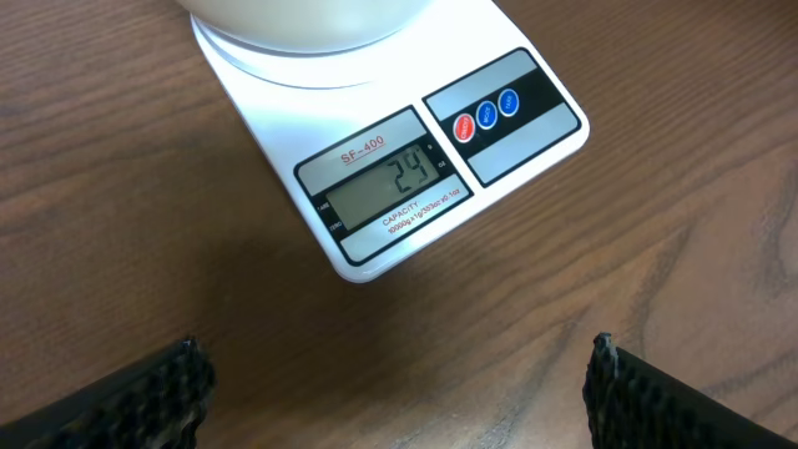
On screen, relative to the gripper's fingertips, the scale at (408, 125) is higher.
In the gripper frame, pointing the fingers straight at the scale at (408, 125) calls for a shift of 0.4 centimeters to the right and 2.9 centimeters up.
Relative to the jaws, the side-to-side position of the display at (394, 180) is 0.3 centimeters to the left.
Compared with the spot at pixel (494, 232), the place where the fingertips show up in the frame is lower.
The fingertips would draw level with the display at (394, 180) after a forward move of 10.9 centimeters.
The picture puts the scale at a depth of 19.7 centimeters.
